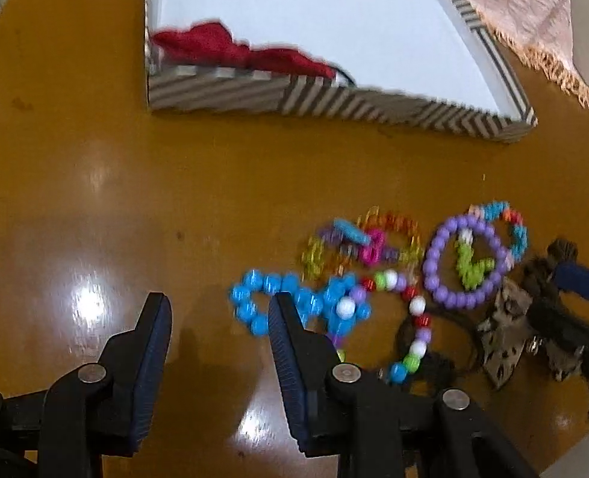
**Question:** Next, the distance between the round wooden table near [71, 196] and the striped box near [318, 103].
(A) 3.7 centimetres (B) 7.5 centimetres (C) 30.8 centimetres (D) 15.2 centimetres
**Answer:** D

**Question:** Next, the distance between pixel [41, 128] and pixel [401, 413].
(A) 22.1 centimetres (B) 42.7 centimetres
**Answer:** A

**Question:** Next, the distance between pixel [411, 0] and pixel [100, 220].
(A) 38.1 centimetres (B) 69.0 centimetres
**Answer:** A

